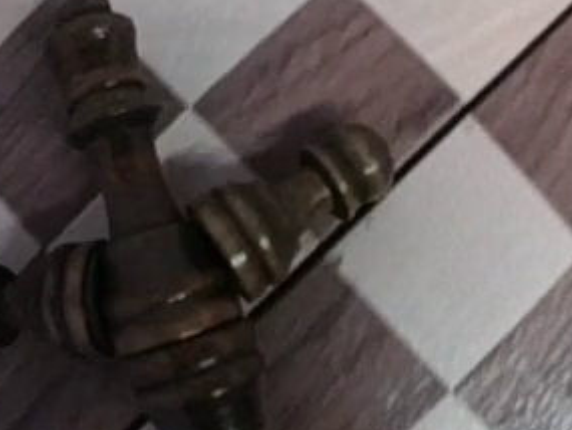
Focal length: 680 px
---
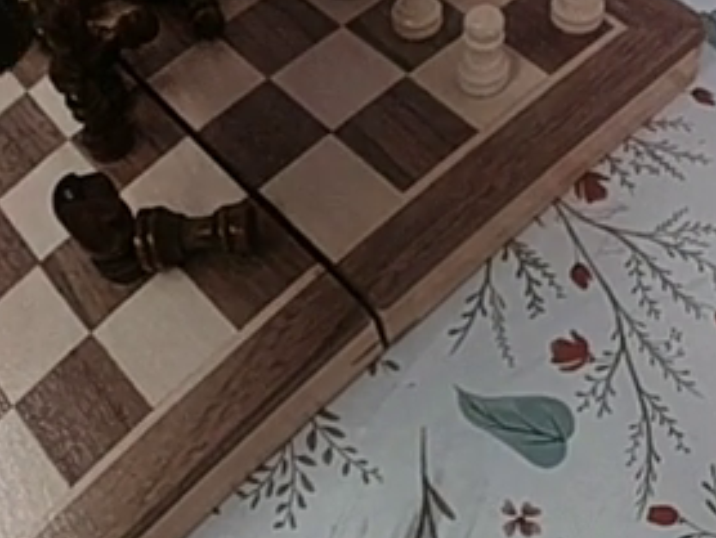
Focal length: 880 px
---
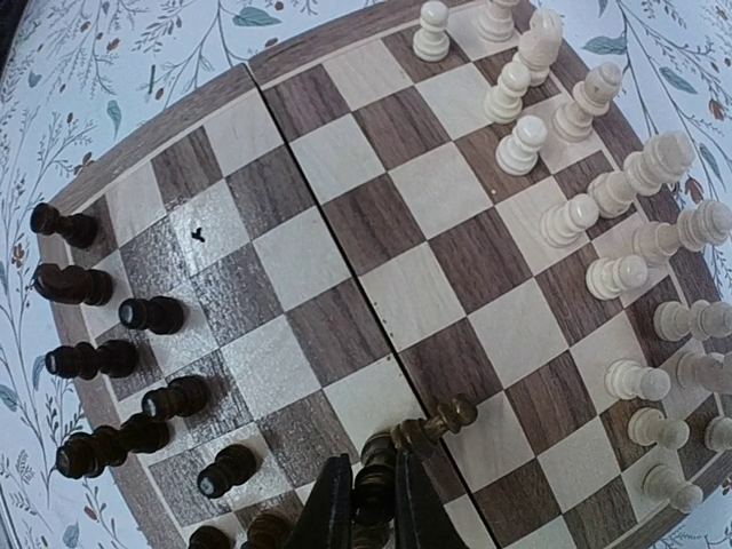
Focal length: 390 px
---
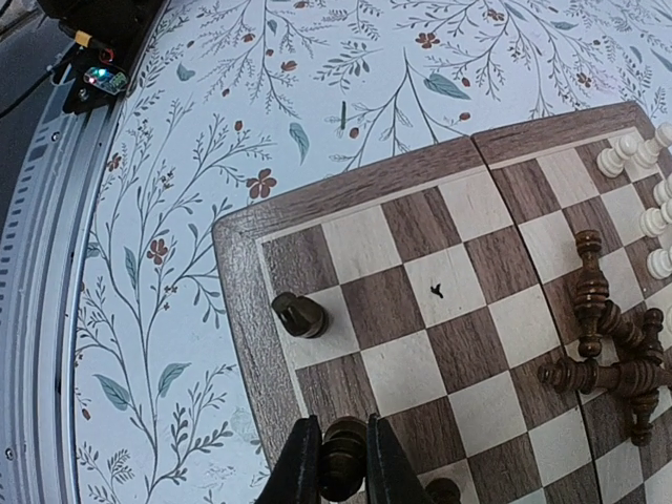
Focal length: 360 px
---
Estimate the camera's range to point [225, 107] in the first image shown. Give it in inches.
About 4.0 inches.
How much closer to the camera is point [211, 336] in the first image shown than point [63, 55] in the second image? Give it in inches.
6.4 inches.
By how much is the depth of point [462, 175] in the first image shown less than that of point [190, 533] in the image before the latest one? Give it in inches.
1.2 inches.
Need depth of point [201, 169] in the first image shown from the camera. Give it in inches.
About 3.9 inches.
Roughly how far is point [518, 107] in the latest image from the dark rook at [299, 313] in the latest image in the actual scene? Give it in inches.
About 7.7 inches.
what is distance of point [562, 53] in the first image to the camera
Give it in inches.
About 4.0 inches.
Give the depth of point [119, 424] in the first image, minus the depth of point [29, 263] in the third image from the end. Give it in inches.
-5.9 inches.
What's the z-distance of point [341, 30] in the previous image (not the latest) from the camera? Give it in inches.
About 6.2 inches.
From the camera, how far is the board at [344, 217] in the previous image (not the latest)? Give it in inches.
About 5.6 inches.
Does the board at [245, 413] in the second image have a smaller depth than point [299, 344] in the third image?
No.
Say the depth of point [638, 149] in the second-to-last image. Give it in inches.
About 5.6 inches.
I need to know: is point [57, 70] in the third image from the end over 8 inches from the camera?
Yes.
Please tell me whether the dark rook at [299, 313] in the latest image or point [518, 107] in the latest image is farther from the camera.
Point [518, 107] in the latest image.
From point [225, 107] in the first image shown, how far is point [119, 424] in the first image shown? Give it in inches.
About 2.0 inches.
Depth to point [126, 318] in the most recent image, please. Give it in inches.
About 7.6 inches.
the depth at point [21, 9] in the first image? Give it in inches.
About 4.0 inches.
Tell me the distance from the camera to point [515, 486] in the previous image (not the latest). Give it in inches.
About 4.9 inches.
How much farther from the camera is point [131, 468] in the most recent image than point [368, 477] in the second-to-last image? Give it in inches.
3.3 inches.
